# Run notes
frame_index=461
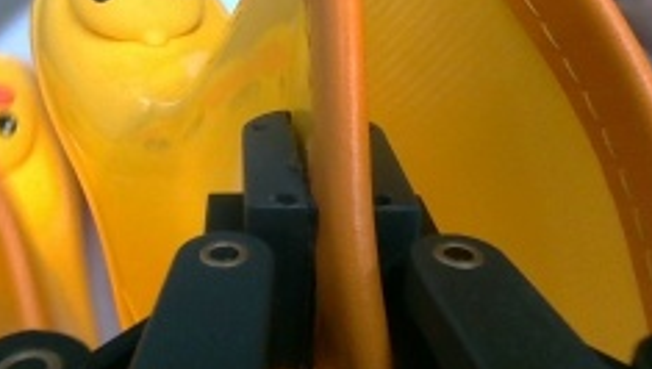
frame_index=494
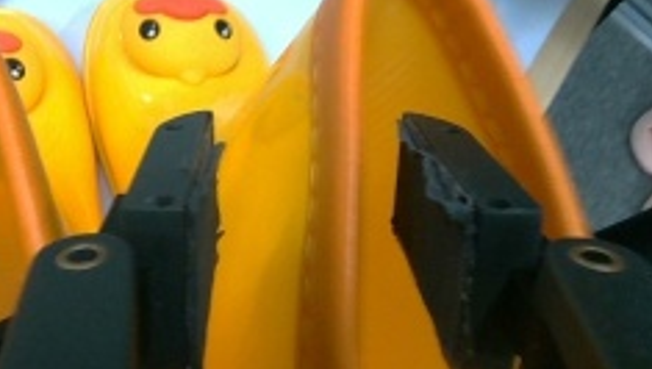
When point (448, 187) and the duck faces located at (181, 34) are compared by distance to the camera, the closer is point (448, 187).
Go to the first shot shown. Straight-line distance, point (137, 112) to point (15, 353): 16.3 cm.
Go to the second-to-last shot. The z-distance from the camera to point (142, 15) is 22.0 cm.
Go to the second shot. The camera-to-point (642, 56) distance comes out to 135.8 cm.
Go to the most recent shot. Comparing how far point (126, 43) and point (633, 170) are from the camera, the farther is point (633, 170).
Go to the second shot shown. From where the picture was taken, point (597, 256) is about 8.1 cm away.
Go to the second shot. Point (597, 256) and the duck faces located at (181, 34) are 18.4 cm apart.
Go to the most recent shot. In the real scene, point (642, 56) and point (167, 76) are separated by 137.2 cm, point to point.
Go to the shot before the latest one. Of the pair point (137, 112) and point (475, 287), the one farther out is point (137, 112).
